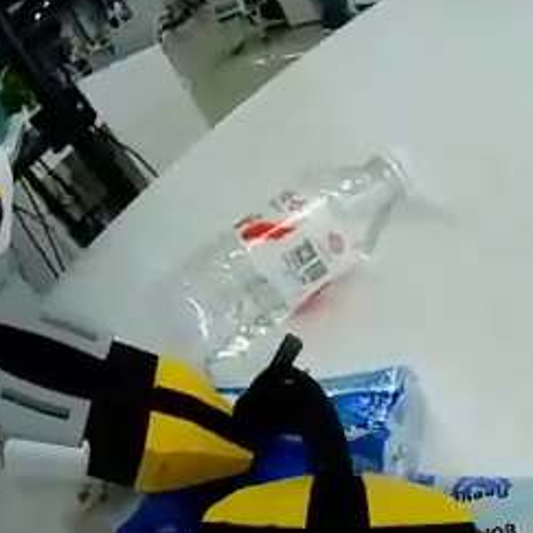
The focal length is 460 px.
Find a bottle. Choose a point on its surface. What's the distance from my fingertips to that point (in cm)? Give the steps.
Where the fingertips would meet: at (365, 458), depth ≈ 12.8 cm
Bottle: at (319, 227), depth ≈ 24.3 cm
Forward = object depth − fingertip depth = 24.3 − 12.8 = 11.5 cm
Right of the fingertips ≈ -1.5 cm
Down from the fingertips ≈ -7.7 cm
Total distance = √(forward² + right² + down²) = √(11.5² + (-1.5)² + (-7.7)²) = 13.9 cm
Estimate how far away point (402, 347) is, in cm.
22.5
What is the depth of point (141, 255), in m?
0.412
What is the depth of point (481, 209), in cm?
26.7
